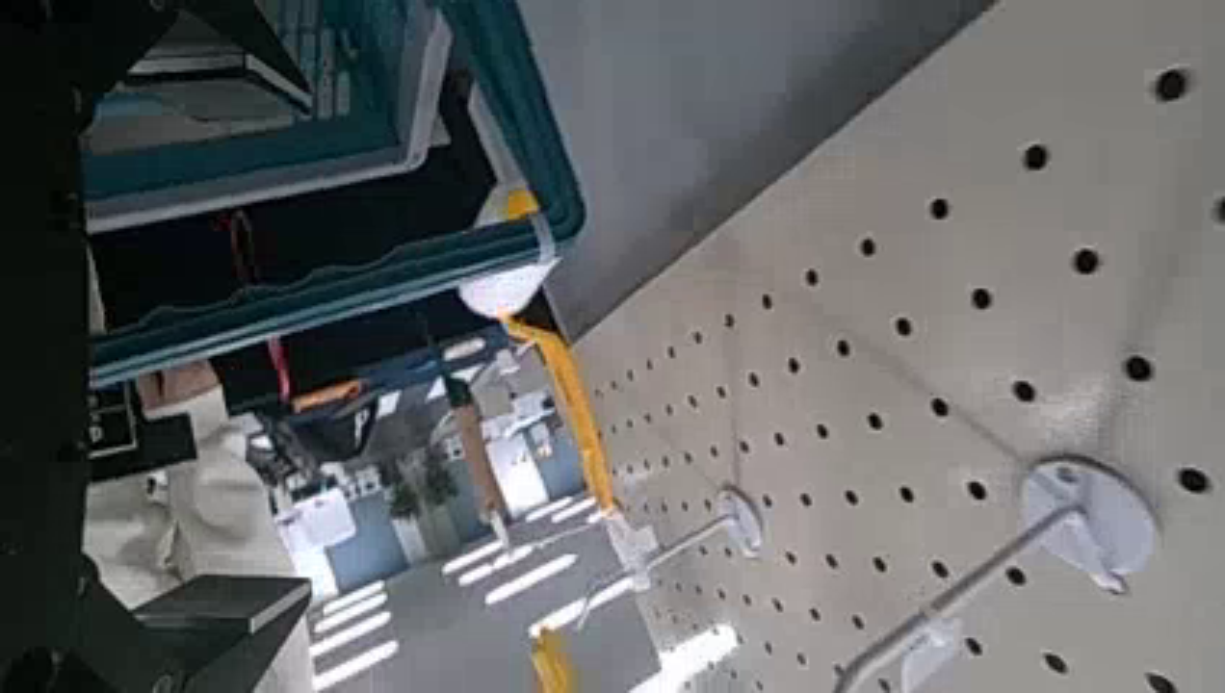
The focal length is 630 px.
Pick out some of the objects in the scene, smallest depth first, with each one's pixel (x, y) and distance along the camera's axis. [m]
white pegboard: [1012, 258], 0.168 m
white pegboard hook: [1087, 515], 0.169 m
teal plastic bin: [492, 38], 0.200 m
white pegboard hook: [738, 518], 0.324 m

